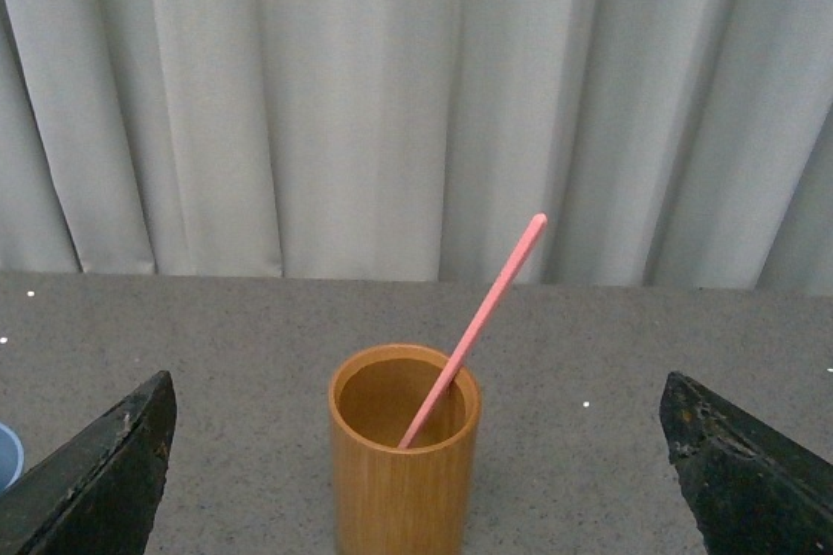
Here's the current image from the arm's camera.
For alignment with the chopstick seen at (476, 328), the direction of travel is right.
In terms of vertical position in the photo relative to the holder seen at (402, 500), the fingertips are further up.
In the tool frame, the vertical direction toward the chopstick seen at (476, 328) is down.
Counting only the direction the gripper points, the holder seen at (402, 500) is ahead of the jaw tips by 0.12 m.
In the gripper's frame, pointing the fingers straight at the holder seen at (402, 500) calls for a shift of 0.01 m to the right and 0.19 m down.
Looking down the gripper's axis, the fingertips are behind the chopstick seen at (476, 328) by 0.18 m.
